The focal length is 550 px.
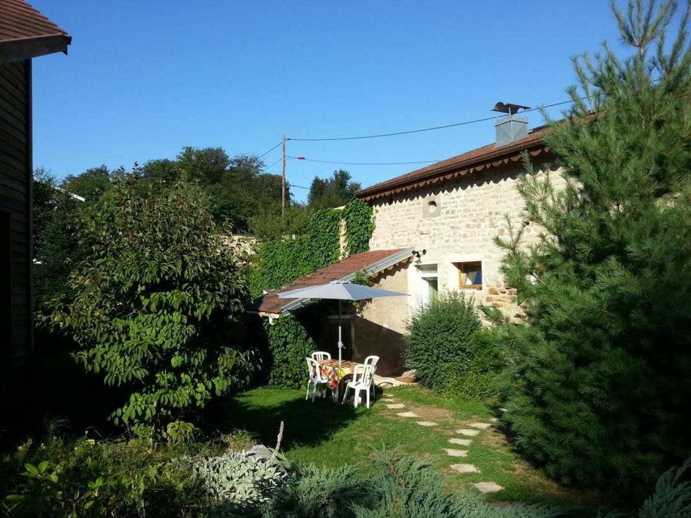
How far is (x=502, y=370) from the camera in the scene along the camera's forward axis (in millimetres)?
6398

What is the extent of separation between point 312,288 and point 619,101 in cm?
608

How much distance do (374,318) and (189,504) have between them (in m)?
8.90

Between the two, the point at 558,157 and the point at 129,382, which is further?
the point at 558,157

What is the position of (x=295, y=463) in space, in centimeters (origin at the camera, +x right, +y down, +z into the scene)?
(-36, 147, 394)

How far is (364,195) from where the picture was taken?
14094 mm

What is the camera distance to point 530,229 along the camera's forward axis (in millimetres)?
9633

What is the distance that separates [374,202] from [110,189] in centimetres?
906

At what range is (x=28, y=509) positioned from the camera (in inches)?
103

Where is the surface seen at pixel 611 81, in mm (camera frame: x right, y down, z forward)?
(2891, -1930, 5949)

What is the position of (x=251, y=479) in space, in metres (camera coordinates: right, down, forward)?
(-0.70, 1.65, 4.10)

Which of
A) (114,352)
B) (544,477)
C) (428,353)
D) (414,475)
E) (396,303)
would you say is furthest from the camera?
(396,303)

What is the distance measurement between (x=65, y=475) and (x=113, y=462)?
4.20 feet

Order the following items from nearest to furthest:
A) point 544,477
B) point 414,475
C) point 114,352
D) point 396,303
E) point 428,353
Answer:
point 414,475
point 114,352
point 544,477
point 428,353
point 396,303

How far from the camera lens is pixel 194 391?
526cm

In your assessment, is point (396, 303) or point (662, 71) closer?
point (662, 71)

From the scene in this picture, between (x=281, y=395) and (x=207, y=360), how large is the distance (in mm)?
5244

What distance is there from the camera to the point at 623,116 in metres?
5.67

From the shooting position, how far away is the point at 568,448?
5496mm

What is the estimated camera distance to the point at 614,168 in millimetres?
5500

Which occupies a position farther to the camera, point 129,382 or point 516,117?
point 516,117

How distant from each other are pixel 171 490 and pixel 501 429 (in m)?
5.50

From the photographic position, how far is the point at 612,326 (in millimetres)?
5129
